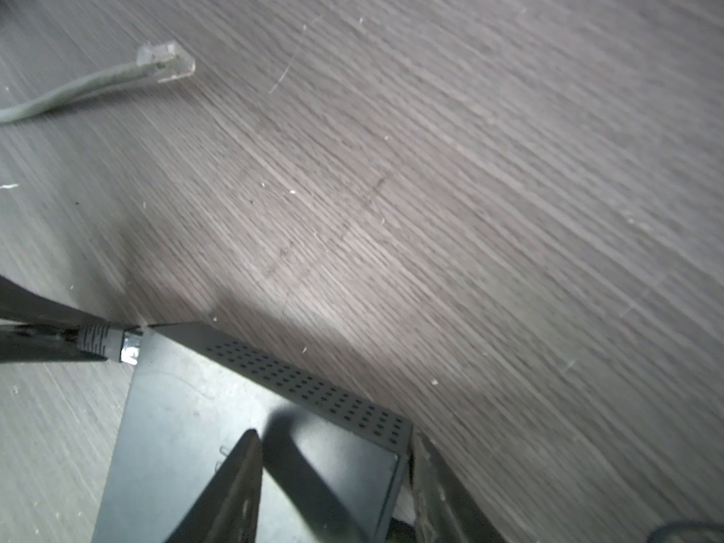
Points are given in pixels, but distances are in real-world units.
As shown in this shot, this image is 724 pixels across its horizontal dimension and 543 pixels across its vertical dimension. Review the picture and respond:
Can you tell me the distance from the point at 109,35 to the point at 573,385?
255 mm

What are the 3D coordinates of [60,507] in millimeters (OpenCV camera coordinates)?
(-160, 117, 149)

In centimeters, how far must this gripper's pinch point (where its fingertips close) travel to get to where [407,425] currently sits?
2.5

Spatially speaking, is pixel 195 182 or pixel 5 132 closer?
pixel 195 182

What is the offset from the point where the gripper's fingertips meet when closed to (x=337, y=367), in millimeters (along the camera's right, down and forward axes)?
(-2, -16, 24)

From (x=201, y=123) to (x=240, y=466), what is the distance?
134mm

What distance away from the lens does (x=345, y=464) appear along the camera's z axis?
0.09 metres

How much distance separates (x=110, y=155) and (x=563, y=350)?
21.6cm

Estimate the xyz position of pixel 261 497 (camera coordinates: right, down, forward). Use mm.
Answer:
(-32, 66, 93)

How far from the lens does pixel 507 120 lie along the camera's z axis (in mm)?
107

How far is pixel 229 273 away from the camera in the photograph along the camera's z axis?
13.0 cm

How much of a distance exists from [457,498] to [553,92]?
0.380ft

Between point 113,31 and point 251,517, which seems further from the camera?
point 113,31

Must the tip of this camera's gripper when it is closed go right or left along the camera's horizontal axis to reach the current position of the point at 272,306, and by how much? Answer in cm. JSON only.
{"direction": "left", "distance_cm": 3.0}

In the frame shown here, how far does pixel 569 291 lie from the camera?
101mm

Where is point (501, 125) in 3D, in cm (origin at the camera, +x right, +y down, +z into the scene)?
(4.7, -4.7, 10.8)

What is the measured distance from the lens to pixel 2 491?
0.16m

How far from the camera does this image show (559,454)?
0.326ft

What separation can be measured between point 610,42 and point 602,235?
2.23 inches

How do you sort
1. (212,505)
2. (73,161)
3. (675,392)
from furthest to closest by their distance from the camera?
(73,161) > (675,392) > (212,505)

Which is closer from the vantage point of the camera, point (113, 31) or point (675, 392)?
point (675, 392)

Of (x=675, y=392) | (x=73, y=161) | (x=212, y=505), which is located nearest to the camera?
(x=212, y=505)

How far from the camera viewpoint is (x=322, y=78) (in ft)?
0.41

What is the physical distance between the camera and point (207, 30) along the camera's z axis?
0.14m

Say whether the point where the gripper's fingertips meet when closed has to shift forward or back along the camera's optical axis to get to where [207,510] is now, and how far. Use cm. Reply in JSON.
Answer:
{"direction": "back", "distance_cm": 3.1}

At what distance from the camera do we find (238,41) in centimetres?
13.4

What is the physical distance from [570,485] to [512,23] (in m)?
0.14
